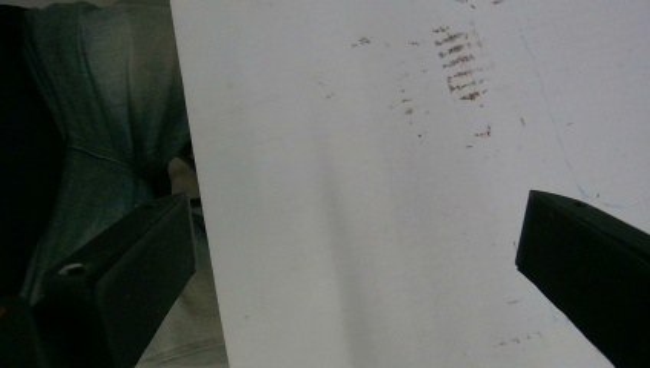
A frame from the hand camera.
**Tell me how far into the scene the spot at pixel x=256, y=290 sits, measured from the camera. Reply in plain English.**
Estimated at 259 millimeters.

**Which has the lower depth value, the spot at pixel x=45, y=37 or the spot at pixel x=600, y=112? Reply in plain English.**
The closer one is the spot at pixel x=600, y=112.

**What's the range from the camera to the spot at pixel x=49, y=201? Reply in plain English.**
About 348 millimeters.

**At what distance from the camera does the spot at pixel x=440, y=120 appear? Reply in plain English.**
It's about 279 millimeters away.

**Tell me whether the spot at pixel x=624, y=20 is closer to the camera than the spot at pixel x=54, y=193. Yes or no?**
yes

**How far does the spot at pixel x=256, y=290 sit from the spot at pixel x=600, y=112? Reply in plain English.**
Estimated: 319 millimeters.

